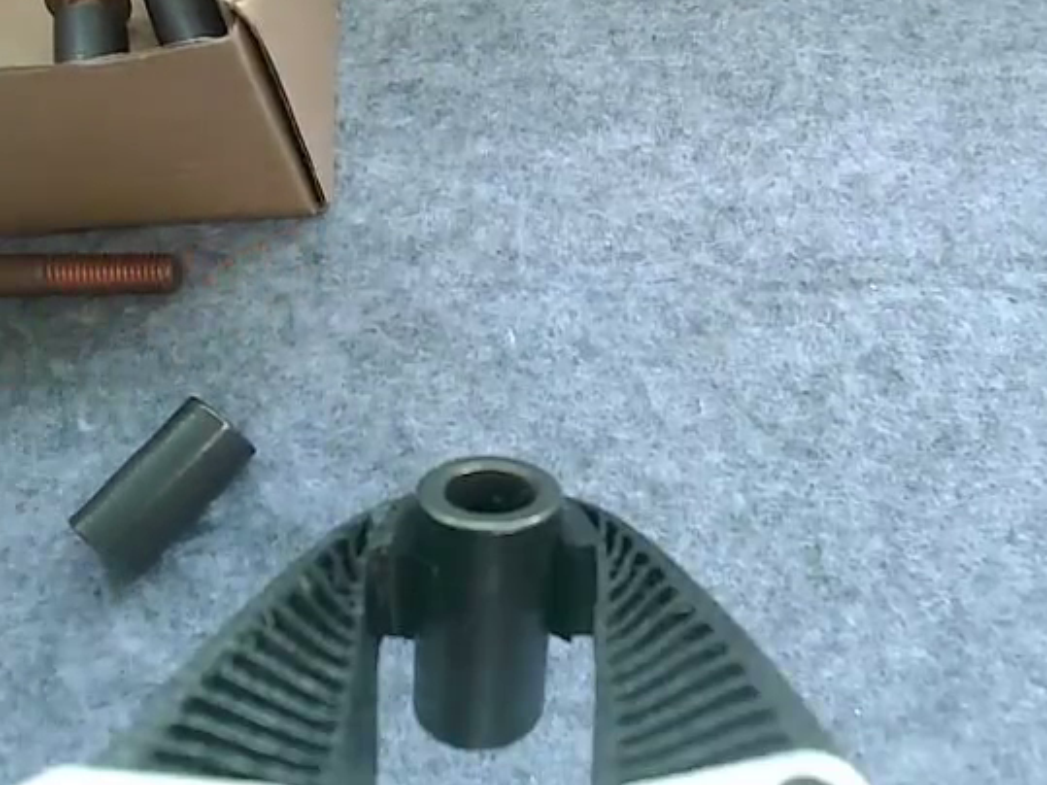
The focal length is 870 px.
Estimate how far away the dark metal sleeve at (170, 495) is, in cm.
17.6
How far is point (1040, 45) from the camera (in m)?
0.234
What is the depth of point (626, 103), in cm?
22.7
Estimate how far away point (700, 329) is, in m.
0.205
